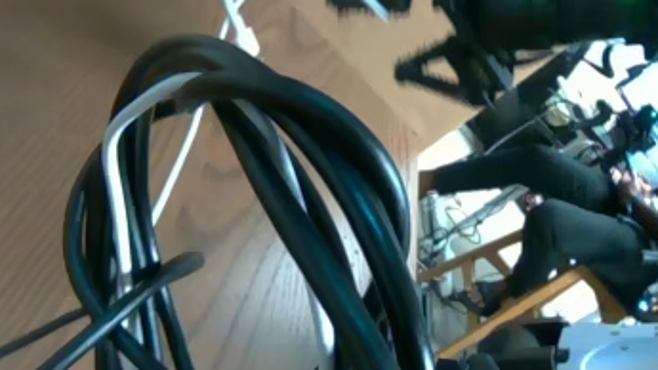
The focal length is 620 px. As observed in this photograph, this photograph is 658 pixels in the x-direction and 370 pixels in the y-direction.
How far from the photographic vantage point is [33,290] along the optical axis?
1.186 ft

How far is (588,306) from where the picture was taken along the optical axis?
1.79 meters

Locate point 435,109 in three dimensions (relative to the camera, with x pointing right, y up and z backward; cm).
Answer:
(16.2, 11.3, -91.8)

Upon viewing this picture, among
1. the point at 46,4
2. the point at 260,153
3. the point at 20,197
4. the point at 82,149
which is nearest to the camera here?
the point at 260,153

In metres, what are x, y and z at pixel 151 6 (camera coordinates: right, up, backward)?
(-0.161, 0.166, -0.602)

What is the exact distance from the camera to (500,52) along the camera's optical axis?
37.9 cm

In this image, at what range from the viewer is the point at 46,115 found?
1.439 ft

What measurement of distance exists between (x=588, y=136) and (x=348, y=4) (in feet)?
7.08

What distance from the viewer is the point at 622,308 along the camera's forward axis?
1742 mm

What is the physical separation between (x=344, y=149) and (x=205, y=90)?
0.076 feet

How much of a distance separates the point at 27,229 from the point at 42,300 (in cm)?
4.4

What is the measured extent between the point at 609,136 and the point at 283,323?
6.850 feet

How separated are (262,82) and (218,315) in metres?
0.38

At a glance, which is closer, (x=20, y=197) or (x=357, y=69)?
(x=20, y=197)

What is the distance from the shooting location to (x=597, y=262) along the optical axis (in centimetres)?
168.7

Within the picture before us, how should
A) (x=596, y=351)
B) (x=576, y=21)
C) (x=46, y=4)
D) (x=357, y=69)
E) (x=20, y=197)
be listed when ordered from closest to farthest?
(x=576, y=21)
(x=596, y=351)
(x=20, y=197)
(x=46, y=4)
(x=357, y=69)

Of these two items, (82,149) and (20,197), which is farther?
(82,149)

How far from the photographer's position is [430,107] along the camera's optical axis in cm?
91.7

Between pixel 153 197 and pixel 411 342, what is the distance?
406 mm

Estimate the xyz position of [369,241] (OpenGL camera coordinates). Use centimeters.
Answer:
(0.6, -0.8, -8.6)

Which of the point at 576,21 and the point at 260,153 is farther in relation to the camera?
the point at 576,21

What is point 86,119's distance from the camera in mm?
462

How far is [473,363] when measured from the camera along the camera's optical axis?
3.36 inches
